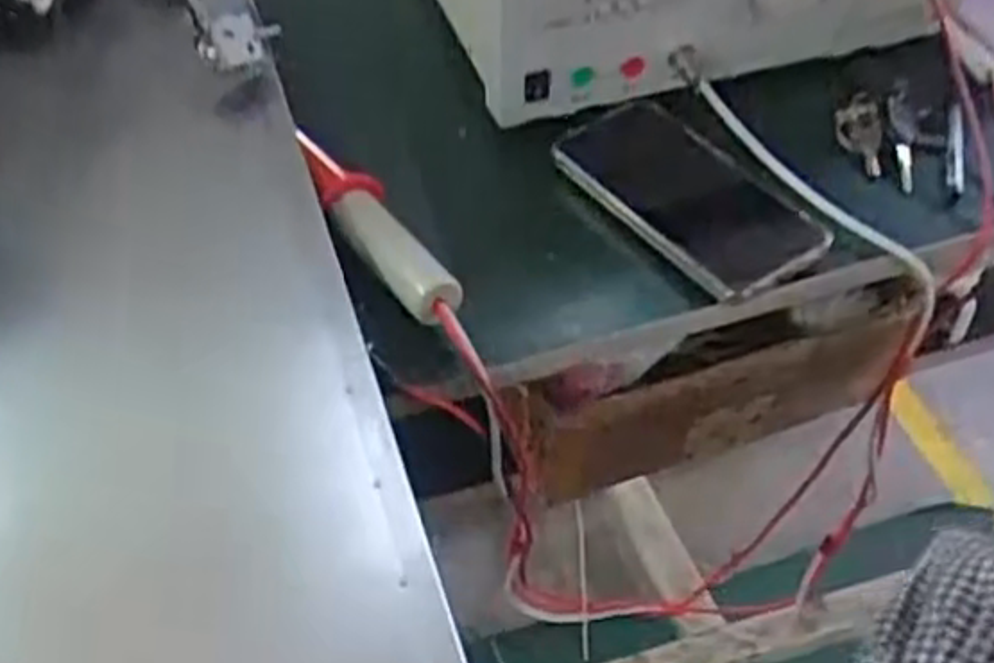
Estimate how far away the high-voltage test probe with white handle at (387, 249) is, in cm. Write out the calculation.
Edge pixels: (343, 192), (457, 312)
Actual span: about 9.2 cm
Span in pixels = sqrt((457 - 343)^2 + (312 - 192)^2) = 166 px
Focal length: about 1160 px
Distance = focal length * actual span / span in pixels = 1160 * 9.2 / 166 = 64.3 cm
